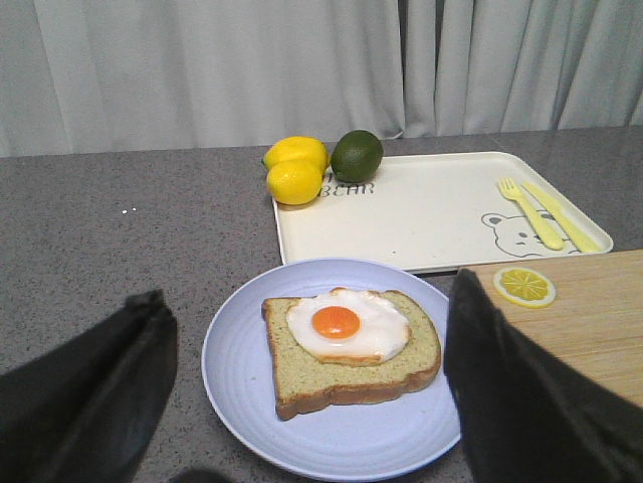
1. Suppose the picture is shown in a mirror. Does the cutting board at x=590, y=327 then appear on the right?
no
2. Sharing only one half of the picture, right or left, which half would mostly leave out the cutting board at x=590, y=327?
left
